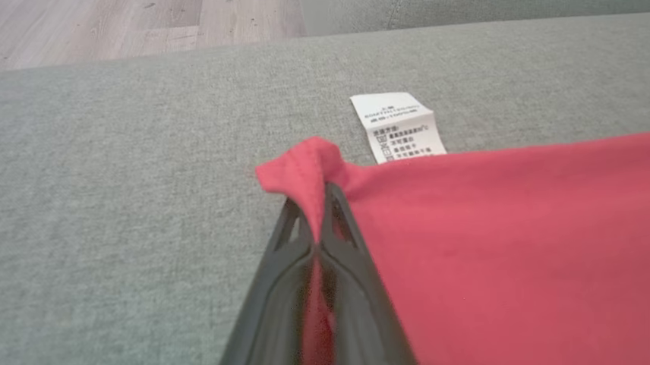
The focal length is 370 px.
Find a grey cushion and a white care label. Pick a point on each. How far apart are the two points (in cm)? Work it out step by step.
Grey cushion: at (19, 201), depth: about 13.3 cm
White care label: at (398, 126), depth: about 15.2 cm
Gap across the image: about 14.6 cm
Depth gap = 15.2 - 13.3 = 1.9 cm
Total distance = sqrt(gap across the image^2 + depth gap^2) = sqrt(14.6^2 + 1.9^2) = 14.7 cm
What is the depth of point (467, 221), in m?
0.117
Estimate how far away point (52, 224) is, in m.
0.126
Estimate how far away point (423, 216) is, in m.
0.118
